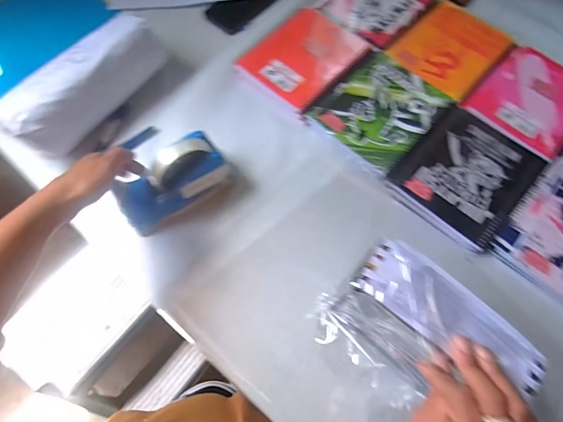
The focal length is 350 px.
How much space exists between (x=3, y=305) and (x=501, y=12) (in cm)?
97.9

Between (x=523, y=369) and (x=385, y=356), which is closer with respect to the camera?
(x=523, y=369)

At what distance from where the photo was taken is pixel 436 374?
26.6cm

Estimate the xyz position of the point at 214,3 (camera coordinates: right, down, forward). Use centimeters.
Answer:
(-13.2, -40.8, 68.7)

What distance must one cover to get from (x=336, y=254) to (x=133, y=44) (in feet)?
1.468

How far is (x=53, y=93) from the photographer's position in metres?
0.500

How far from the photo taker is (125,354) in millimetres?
1186

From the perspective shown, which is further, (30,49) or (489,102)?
(30,49)

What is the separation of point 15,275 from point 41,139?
251 millimetres

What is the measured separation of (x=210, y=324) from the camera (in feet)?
1.604

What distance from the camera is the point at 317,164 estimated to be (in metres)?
0.548

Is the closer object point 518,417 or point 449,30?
point 518,417

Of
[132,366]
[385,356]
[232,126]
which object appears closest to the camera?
[385,356]

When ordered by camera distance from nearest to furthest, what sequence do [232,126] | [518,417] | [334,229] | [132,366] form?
[518,417], [334,229], [232,126], [132,366]

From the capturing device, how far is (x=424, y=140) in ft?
1.805

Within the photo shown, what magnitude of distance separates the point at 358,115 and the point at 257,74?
18.7 cm

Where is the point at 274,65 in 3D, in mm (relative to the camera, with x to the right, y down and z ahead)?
(-12, -251, 606)

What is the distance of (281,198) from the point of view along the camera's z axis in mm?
533

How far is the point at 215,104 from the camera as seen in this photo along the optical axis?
587 millimetres

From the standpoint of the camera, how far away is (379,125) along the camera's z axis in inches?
22.22

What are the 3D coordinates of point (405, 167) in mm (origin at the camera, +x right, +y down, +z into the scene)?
(188, -66, 534)

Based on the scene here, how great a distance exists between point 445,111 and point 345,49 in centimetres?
20.4

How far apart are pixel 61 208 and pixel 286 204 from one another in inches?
11.36
